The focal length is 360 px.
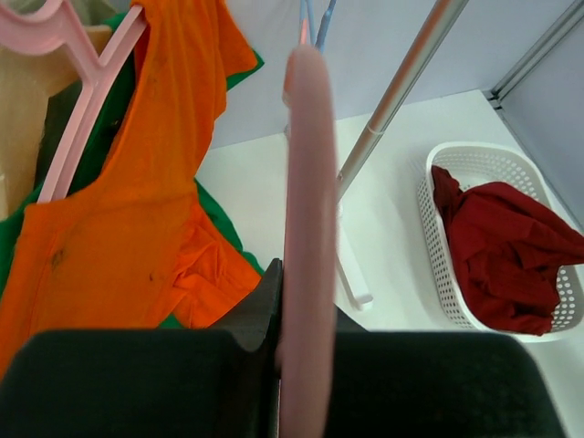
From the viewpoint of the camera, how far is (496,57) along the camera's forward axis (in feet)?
2.501

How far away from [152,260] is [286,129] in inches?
15.59

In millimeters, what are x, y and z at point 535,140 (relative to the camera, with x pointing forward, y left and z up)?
(854, -587, 197)

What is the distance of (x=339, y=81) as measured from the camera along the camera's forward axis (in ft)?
2.062

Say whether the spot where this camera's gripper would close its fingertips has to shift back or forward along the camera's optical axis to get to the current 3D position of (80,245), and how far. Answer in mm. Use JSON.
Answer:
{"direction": "forward", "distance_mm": 82}

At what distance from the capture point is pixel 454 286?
1.765 ft

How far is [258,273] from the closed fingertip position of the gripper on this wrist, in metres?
0.412

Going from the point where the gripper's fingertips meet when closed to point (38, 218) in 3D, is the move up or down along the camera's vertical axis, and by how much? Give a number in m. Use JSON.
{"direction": "up", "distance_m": 0.021}

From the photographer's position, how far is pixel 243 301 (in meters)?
0.098

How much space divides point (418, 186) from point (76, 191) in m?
0.596

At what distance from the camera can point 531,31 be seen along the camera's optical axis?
0.722m

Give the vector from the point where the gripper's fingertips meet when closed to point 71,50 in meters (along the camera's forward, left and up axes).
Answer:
(0.038, 0.116, 0.111)

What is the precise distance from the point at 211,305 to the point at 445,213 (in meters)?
0.397

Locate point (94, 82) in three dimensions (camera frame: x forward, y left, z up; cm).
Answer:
(21.8, 12.3, 8.7)

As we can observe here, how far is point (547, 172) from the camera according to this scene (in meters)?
0.840

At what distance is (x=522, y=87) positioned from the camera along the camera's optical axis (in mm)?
846

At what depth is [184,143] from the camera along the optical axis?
41.5cm

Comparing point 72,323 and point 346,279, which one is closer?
point 72,323

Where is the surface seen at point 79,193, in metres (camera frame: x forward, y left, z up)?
(0.216, 0.131, 0.017)

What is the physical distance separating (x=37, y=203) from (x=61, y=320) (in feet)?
0.278

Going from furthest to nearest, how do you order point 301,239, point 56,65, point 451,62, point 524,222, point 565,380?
point 451,62 → point 565,380 → point 524,222 → point 56,65 → point 301,239

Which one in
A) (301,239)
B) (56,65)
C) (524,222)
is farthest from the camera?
(524,222)

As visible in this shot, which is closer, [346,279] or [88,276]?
[88,276]

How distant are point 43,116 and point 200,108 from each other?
22.2 cm

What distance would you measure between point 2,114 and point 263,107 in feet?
1.516

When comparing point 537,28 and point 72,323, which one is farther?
point 537,28

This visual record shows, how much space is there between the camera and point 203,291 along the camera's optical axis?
20.45 inches
